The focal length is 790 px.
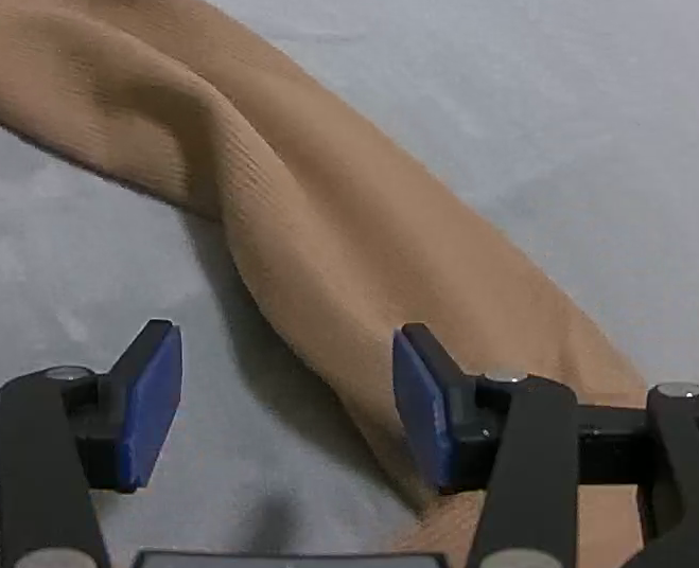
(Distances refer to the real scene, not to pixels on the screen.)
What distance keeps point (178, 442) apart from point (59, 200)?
8.3 centimetres

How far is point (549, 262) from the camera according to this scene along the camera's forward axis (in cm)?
30.1

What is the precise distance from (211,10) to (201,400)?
143 mm

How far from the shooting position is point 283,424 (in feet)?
0.706

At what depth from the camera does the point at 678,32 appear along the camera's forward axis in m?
0.521

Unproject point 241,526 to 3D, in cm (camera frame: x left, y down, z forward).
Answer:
(2.6, 6.2, 19.3)

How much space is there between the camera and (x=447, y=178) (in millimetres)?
306

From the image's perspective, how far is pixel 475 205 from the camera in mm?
304

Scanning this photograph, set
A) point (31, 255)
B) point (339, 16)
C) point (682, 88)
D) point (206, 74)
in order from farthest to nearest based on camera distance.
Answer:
point (682, 88) > point (339, 16) > point (206, 74) > point (31, 255)

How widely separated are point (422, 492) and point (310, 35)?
20.2cm

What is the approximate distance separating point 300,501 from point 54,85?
5.85 inches

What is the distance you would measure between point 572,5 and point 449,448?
17.19 inches

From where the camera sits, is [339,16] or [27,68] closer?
[27,68]

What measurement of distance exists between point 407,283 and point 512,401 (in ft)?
0.468

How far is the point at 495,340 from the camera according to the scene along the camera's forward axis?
0.749 feet

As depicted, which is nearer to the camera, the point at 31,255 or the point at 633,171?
the point at 31,255

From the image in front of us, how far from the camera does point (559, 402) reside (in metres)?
0.093

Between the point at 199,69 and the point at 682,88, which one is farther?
the point at 682,88

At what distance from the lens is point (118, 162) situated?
23.8 cm

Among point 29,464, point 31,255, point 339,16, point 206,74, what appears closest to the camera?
point 29,464

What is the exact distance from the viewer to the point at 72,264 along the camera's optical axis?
216mm

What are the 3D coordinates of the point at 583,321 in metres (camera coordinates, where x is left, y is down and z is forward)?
(-0.080, 0.014, 0.263)

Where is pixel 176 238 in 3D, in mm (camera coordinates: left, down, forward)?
(52, -13, 237)
